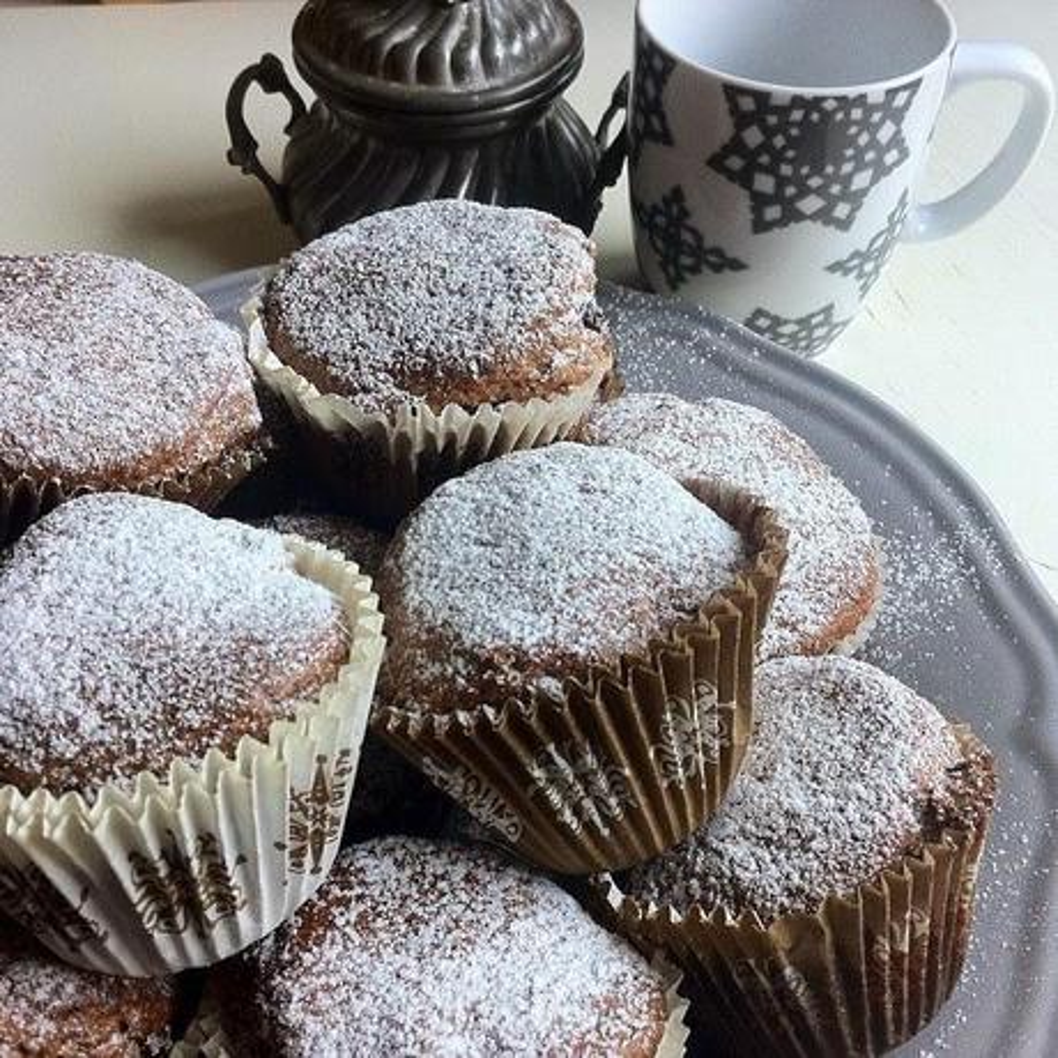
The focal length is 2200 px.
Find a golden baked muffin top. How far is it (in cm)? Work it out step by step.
Pixel: (442, 307)
Edge pixels: (263, 311), (594, 302)
Span in the image = sqrt((594 - 263)**2 + (311 - 302)**2) = 331 px
Real span ~ 6.6 cm
Depth = focal length * real span / span in the image = 2200 * 6.6 / 331 = 43.9 cm
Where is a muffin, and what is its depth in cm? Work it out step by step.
Pixel: (576, 652)
Edge pixels: (562, 445), (589, 868)
Span in the image = sqrt((589 - 562)**2 + (868 - 445)**2) = 424 px
Real span ~ 7.3 cm
Depth = focal length * real span / span in the image = 2200 * 7.3 / 424 = 37.9 cm
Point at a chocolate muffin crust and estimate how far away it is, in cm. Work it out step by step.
Pixel: (824, 794)
Edge pixels: (640, 900), (944, 721)
Span in the image = sqrt((944 - 640)**2 + (900 - 721)**2) = 353 px
Real span ~ 6.2 cm
Depth = focal length * real span / span in the image = 2200 * 6.2 / 353 = 38.6 cm
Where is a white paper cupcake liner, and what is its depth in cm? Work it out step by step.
Pixel: (408, 433)
Edge pixels: (297, 424), (564, 438)
Span in the image = sqrt((564 - 297)**2 + (438 - 424)**2) = 267 px
Real span ~ 5.3 cm
Depth = focal length * real span / span in the image = 2200 * 5.3 / 267 = 43.7 cm
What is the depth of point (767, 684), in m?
0.407
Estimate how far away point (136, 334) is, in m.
0.429
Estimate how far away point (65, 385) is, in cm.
41.5
